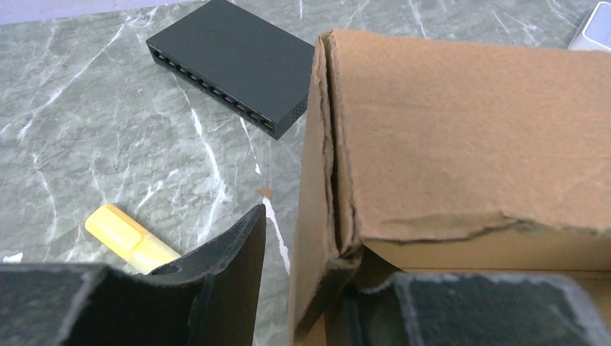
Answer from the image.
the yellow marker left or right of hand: left
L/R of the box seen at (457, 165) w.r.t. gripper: right
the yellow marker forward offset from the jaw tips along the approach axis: 21 millimetres
